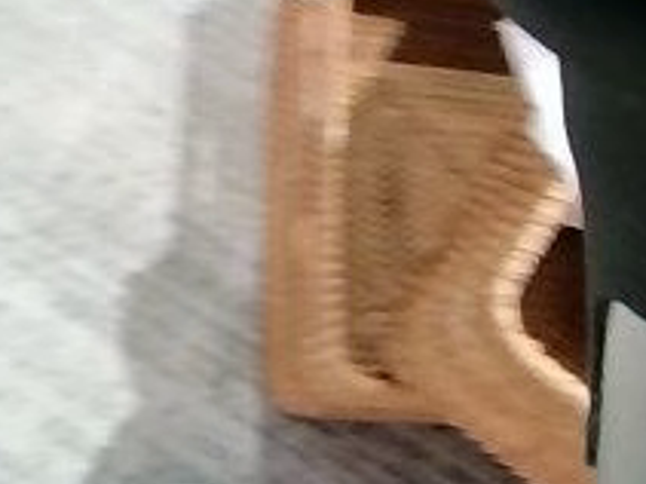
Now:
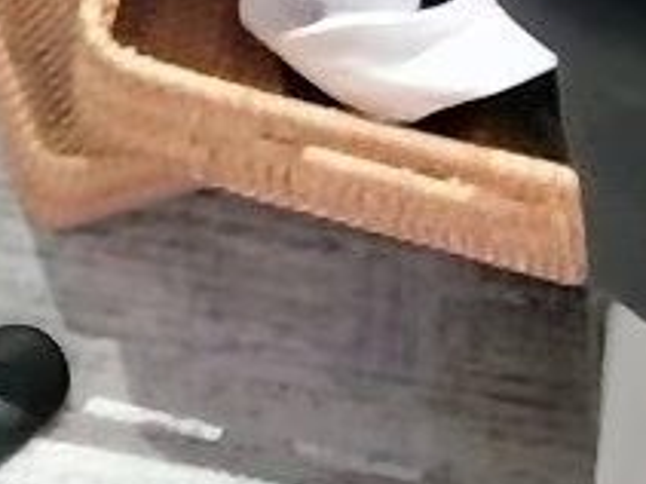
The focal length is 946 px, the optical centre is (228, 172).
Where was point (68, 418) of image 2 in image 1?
out of view
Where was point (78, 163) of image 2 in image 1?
[366, 383]
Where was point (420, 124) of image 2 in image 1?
out of view
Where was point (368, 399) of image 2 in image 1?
out of view
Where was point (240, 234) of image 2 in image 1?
out of view
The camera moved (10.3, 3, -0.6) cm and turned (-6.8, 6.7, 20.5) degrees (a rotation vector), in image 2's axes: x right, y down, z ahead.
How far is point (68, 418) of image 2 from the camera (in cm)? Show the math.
Same point in image 1: out of view, so can't triangulate
Depth by eye ~ 51.6 cm
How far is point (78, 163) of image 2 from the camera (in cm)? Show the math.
Same point in image 1: (366, 383)
Lens distortion: small
With the camera's turn undone = (366, 383) rotated by (6.8, -6.7, -20.5) degrees = (299, 228)
Disparity in x = 299 - 78 = 221 px
Pixels from centre = 299 - 228 = 71 px
Depth = (focal length * move right - pixels from centre * move ahead) / disparity = (946 * 10.3 - 71 * (-0.6)) / 221 = (9743.8 - (-42.6)) / 221 = 9786.4 / 221 = 44.3 cm
